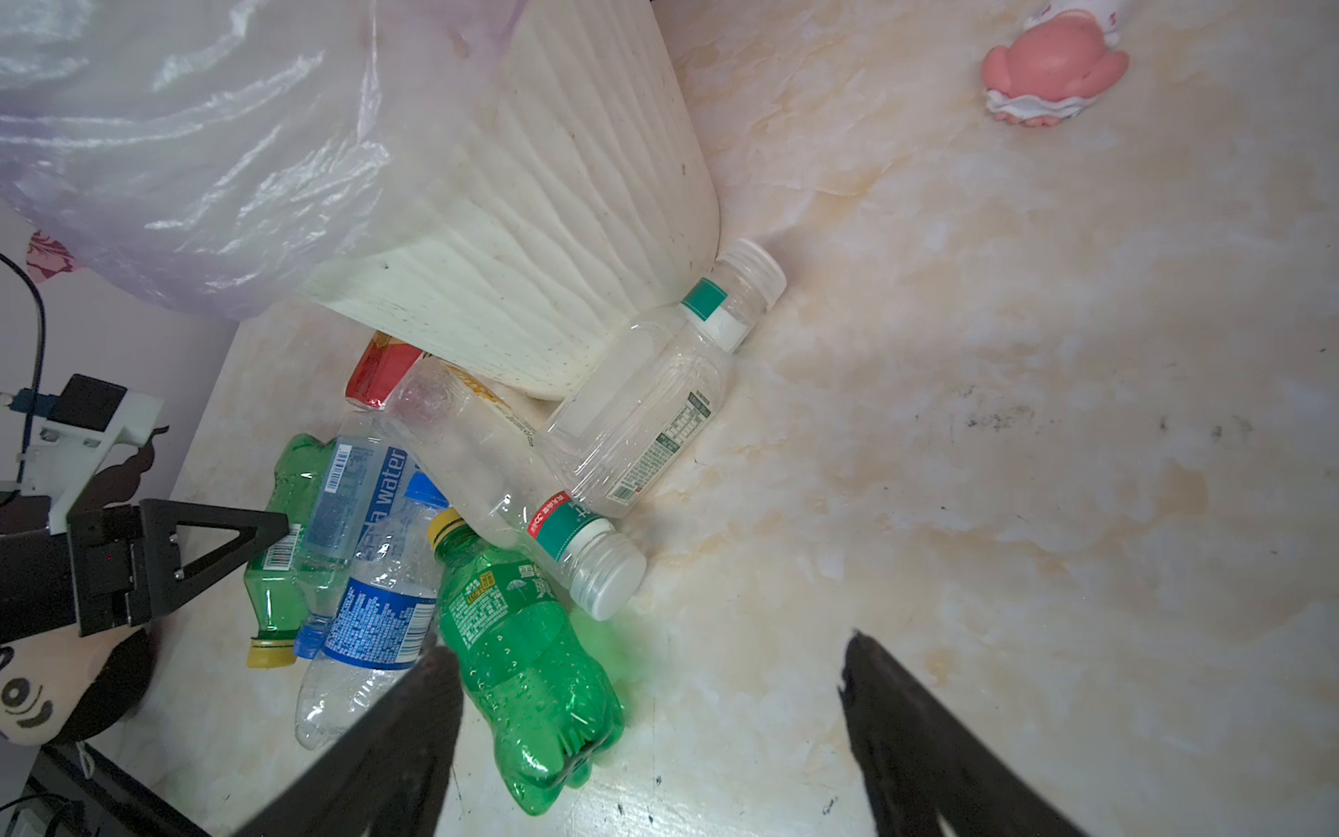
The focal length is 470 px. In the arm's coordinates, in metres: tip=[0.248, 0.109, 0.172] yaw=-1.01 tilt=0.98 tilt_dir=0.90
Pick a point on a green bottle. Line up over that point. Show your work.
Green bottle: pixel (304, 463)
Where the gripper would land: (806, 654)
Offset right in the image ~ -0.365 m
Offset up in the image ~ 0.122 m
Image right, in the arm's axes = (cos(yaw), sin(yaw)) = (cos(-1.01), sin(-1.01)) = (0.532, -0.847)
Image up, in the arm's axes = (-sin(yaw), cos(yaw)) = (0.847, 0.532)
Move = offset right * image right + offset up * image up = -0.365 * (0.532, -0.847) + 0.122 * (0.847, 0.532) = (-0.091, 0.374) m
Target = tip + move = (0.248, 0.109) + (-0.091, 0.374) = (0.157, 0.483) m
Length of the move = sqrt((-0.091)**2 + 0.374**2) = 0.385 m
Lined up to begin with (within 0.02 m)? 0.385 >= 0.02, so no
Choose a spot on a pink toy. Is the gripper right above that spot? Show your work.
Pink toy: pixel (1043, 77)
Where the gripper would land: (806, 654)
Offset right in the image ~ 0.156 m
Offset up in the image ~ 0.249 m
Image right, in the arm's axes = (cos(yaw), sin(yaw)) = (cos(-1.01), sin(-1.01)) = (0.532, -0.847)
Image up, in the arm's axes = (-sin(yaw), cos(yaw)) = (0.847, 0.532)
Move = offset right * image right + offset up * image up = 0.156 * (0.532, -0.847) + 0.249 * (0.847, 0.532) = (0.294, 0.000) m
Target = tip + move = (0.248, 0.109) + (0.294, 0.000) = (0.542, 0.109) m
Length of the move = sqrt(0.294**2 + 0.000**2) = 0.294 m
Lined up (within 0.02 m)? 0.294 >= 0.02, so no
